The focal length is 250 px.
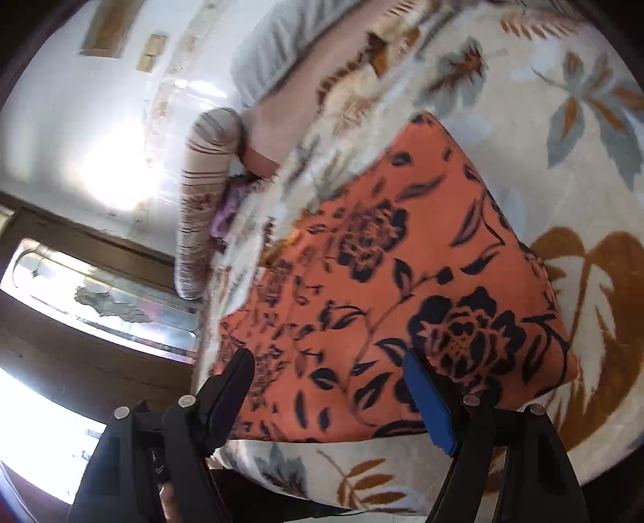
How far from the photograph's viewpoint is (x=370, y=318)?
0.158 m

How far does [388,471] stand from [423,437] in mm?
39

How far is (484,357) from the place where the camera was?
0.307 ft

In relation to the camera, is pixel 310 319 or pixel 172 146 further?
pixel 172 146

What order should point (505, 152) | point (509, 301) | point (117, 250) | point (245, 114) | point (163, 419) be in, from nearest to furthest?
1. point (163, 419)
2. point (509, 301)
3. point (505, 152)
4. point (245, 114)
5. point (117, 250)

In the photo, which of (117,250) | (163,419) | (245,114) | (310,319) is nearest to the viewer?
(163,419)

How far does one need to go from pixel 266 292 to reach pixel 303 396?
195 millimetres

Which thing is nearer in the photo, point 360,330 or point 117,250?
point 360,330

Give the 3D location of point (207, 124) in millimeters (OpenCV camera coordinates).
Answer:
(-315, -419, 499)

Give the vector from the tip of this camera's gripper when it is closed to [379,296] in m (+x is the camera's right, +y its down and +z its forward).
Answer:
(0.033, -0.028, 0.030)

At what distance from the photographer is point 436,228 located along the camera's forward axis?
13.8 cm

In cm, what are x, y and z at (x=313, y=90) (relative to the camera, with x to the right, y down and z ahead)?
(-3.2, -47.2, 47.1)

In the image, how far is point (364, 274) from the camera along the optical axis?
18.2cm

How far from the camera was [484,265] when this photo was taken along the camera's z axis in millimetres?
104

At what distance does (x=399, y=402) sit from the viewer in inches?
4.51

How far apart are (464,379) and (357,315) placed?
8.7cm

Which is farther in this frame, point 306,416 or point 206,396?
point 306,416

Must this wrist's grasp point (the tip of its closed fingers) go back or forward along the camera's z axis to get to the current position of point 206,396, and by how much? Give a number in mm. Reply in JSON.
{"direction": "back", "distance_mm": 53}

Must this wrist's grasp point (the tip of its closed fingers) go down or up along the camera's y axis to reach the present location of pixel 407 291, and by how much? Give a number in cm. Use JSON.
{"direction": "up", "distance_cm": 3.1}

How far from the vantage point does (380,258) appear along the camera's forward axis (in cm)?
17.4

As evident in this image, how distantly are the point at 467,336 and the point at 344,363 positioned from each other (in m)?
0.082

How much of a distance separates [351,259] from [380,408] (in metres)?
0.118

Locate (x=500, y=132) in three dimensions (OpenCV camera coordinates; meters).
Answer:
(0.135, -0.118, 0.130)

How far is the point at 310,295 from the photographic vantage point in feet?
0.772

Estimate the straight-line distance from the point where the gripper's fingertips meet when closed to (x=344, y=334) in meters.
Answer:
0.043

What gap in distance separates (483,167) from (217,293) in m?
0.790

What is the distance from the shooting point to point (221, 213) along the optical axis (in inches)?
28.26
